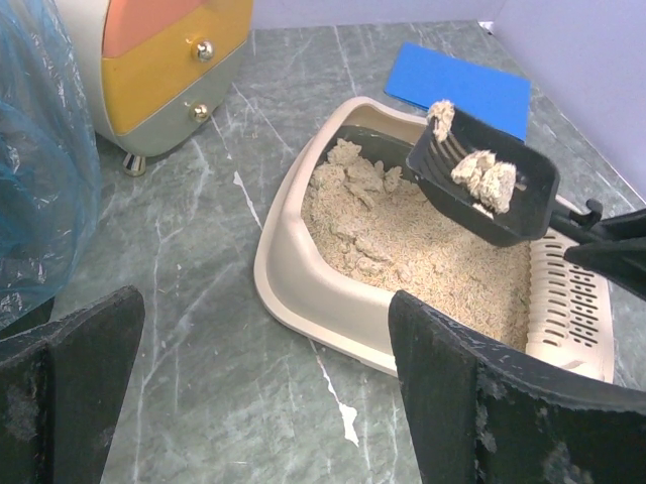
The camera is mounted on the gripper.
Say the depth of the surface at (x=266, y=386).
The surface at (x=266, y=386) appears at a camera distance of 400mm.

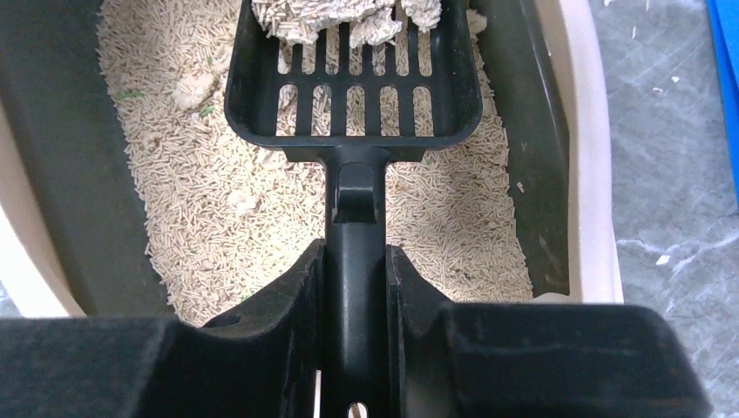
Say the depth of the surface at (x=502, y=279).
The surface at (x=502, y=279) appears at a camera distance of 253mm.

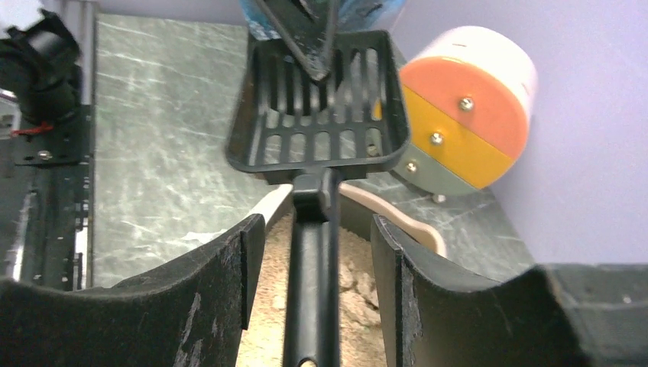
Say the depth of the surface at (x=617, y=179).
The surface at (x=617, y=179) appears at a camera distance of 506mm.

